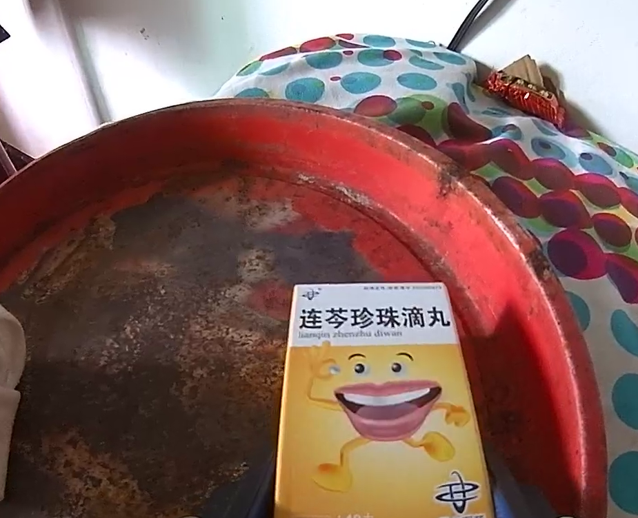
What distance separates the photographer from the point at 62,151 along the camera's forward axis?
8.50 inches

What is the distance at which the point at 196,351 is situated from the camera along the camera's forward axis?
0.16 m

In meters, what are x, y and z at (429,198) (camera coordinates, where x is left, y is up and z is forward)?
(-0.046, 0.027, 0.177)

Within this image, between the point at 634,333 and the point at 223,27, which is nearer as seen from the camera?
the point at 634,333

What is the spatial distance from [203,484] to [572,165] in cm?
26.9

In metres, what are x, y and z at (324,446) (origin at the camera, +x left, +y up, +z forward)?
(-0.001, -0.044, 0.093)

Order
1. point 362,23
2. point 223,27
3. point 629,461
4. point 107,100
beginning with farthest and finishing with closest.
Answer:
point 107,100 > point 223,27 > point 362,23 > point 629,461

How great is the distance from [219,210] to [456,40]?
0.23m

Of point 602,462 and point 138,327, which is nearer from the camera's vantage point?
point 602,462

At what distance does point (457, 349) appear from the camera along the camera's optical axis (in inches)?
4.36

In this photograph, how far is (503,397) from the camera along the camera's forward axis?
133 millimetres

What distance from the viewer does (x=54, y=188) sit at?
0.22 m

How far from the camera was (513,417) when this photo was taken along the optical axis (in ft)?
0.41

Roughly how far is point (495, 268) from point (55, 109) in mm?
1137

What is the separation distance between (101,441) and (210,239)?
105 mm

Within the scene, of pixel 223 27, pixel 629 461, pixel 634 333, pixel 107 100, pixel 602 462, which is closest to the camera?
pixel 602 462

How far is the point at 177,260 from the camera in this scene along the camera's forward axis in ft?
0.64

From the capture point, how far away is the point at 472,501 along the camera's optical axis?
79 mm

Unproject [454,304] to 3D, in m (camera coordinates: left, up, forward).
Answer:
(-0.055, -0.018, 0.168)

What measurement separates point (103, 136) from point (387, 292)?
197 millimetres

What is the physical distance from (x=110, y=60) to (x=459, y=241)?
0.70m

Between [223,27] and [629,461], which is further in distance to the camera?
[223,27]

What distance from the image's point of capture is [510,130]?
245 millimetres
